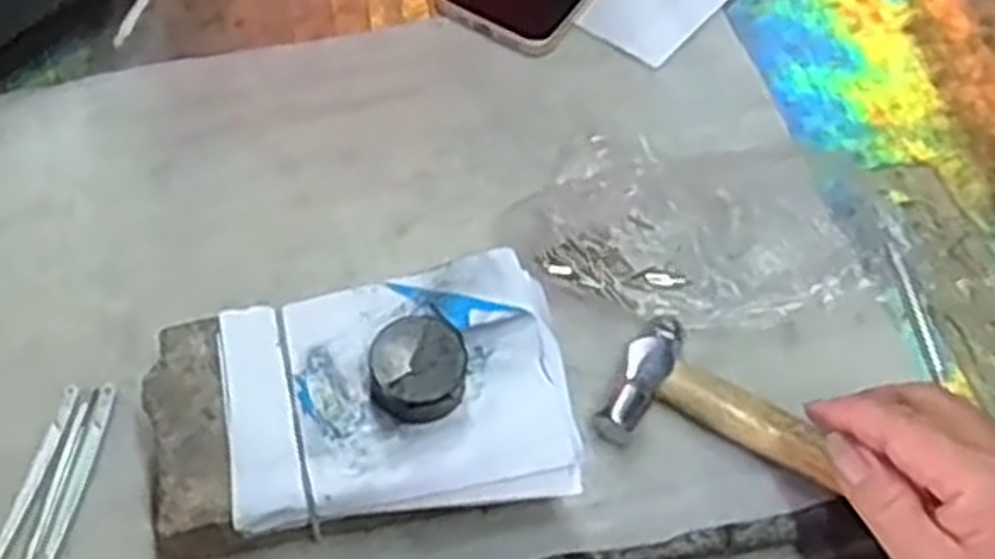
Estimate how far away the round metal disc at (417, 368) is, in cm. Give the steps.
Edge pixels: (417, 312), (417, 425)
Real size ≈ 4.5 cm
Size in the image = 425 - 312 = 113 px
Focal length ≈ 1110 px
Depth = focal length · real size / size in the image = 1110 · 4.5 / 113 = 44.2 cm
